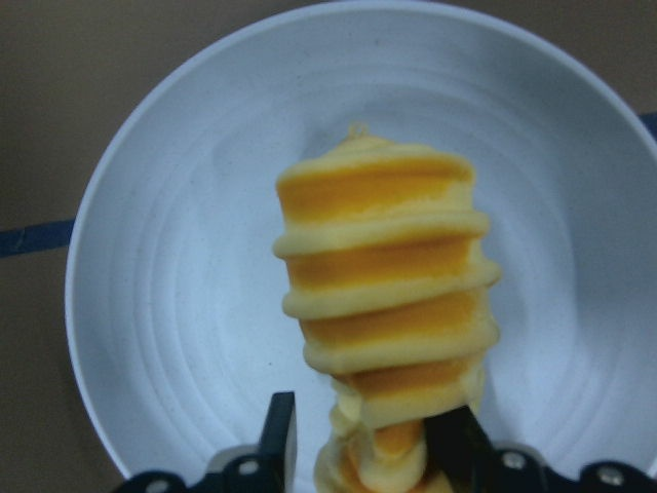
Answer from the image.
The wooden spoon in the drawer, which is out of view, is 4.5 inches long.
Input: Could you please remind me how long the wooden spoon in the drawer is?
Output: The wooden spoon in the drawer is 4.5 inches long.
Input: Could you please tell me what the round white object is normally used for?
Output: Serving or holding food.
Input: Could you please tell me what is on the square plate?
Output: The plate is actually round.
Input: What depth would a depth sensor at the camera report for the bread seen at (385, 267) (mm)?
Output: 122 millimetres
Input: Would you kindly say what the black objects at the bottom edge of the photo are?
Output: They appear to be the fingers of a gripper.
